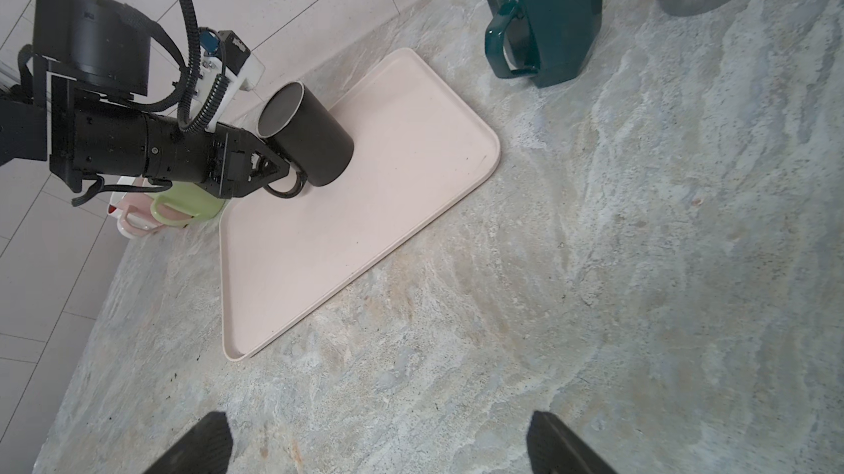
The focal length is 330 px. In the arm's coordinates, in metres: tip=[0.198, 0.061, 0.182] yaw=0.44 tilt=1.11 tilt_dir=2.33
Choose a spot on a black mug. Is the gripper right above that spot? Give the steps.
Black mug: at (298, 127)
Going straight down, the gripper lands at: (514, 448)
Gap right in the picture: about -0.156 m
Gap up in the picture: about 0.300 m
Picture right, in the arm's axes = (cos(yaw), sin(yaw)) = (cos(0.44), sin(0.44)) = (0.905, 0.426)
Picture up, in the arm's axes = (-sin(yaw), cos(yaw)) = (-0.426, 0.905)
Move = gap right * picture right + gap up * picture up = -0.156 * (0.905, 0.426) + 0.300 * (-0.426, 0.905) = (-0.269, 0.205) m
New position = tip + move = (0.198, 0.061) + (-0.269, 0.205) = (-0.071, 0.266) m
Length of the move = sqrt((-0.269)^2 + 0.205^2) = 0.338 m
Lined up (within 0.02 m)? 0.338 >= 0.02, so no
